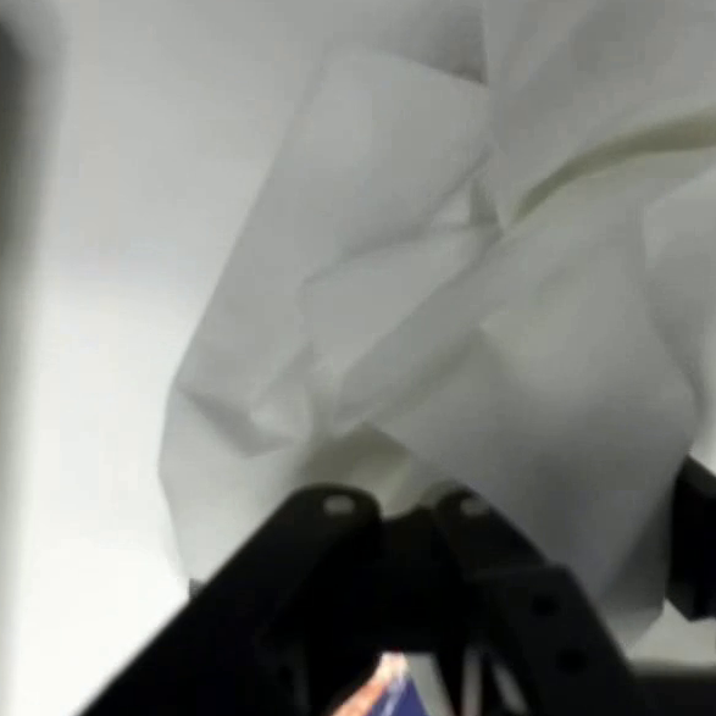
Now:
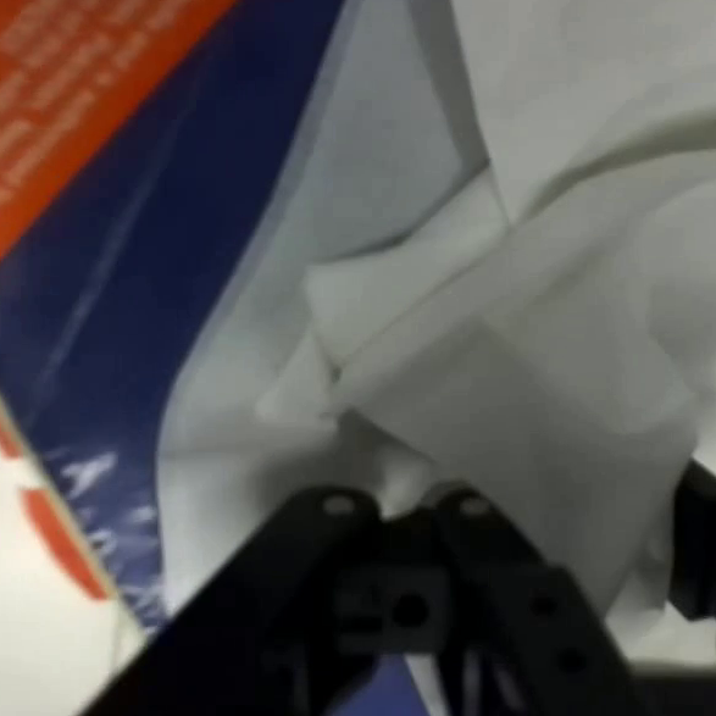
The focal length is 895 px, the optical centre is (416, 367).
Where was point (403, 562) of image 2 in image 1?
on the gripper
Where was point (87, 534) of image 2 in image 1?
out of view
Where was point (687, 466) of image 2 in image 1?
on the gripper
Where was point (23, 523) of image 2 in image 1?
out of view
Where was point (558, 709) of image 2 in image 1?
on the gripper
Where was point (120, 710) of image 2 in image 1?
on the gripper
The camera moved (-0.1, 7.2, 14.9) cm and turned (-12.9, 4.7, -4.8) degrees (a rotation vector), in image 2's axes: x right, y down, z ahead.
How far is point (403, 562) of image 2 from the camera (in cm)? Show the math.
Same point in image 1: it moves with the camera, so can't triangulate
Estimated depth ~ 12.4 cm
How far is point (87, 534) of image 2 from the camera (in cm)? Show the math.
Same point in image 1: out of view, so can't triangulate
Estimated depth ~ 14.5 cm
